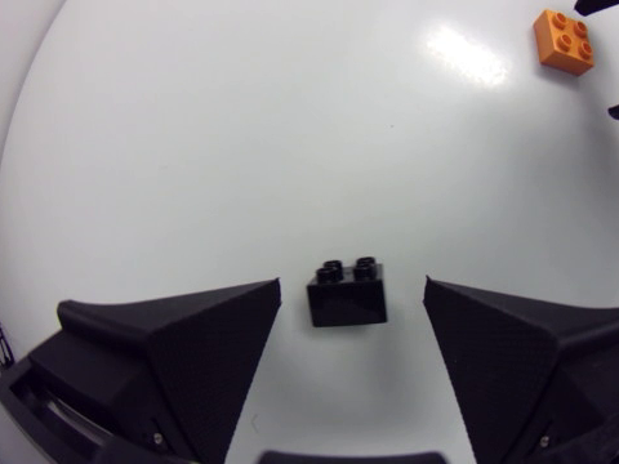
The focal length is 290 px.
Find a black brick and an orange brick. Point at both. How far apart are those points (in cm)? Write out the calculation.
Black brick: at (347, 293), depth ≈ 11.9 cm
Orange brick: at (566, 40), depth ≈ 11.0 cm
Gap across the image ≈ 17.9 cm
Depth gap = 11.9 − 11.0 = 0.9 cm
Distance = √(gap across the image² + depth gap²) = √(17.9² + 0.9²) = 17.9 cm
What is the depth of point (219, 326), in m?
0.072
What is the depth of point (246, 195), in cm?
15.0
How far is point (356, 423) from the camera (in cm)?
14.7
